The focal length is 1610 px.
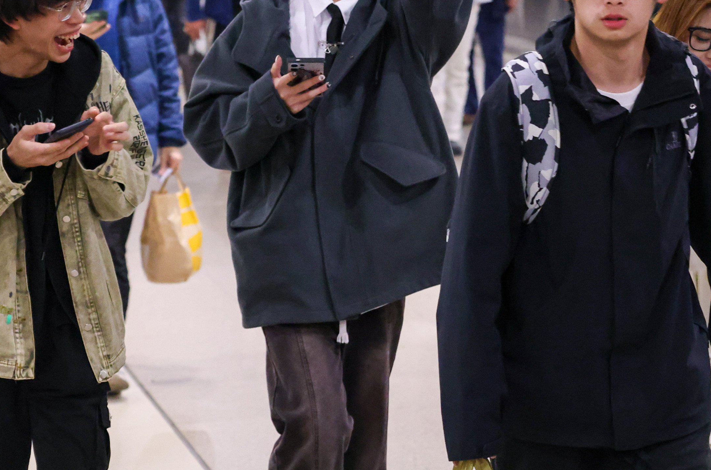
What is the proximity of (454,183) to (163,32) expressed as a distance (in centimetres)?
212

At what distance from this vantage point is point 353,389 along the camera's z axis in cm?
398

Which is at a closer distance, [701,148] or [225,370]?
[701,148]

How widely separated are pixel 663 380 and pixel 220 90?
1.36 metres

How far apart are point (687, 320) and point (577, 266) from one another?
276 millimetres

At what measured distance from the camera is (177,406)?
614cm

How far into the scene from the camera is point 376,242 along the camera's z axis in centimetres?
383

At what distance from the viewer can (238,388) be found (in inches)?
249

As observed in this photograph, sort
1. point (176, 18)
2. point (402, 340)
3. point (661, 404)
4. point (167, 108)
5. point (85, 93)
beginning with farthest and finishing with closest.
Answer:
1. point (176, 18)
2. point (402, 340)
3. point (167, 108)
4. point (85, 93)
5. point (661, 404)

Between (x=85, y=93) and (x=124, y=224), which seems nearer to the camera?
(x=85, y=93)

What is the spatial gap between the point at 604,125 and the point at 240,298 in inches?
44.4

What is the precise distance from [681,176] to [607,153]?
0.17 metres

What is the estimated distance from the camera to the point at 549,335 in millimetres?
3145

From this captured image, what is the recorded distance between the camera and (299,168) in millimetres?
3847

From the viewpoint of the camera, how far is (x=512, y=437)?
10.7 ft

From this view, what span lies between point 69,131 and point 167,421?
2571 mm

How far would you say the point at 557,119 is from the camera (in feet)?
10.1

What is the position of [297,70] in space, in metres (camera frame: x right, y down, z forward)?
(-0.13, -0.37, 3.62)

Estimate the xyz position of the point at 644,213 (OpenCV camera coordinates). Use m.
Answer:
(0.56, -0.04, 3.10)

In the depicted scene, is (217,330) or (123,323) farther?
(217,330)

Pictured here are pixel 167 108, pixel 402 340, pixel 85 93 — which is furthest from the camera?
pixel 402 340

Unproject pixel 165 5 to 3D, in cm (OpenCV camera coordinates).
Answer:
(-147, -178, 1246)

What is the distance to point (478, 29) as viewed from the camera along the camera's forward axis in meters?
10.7
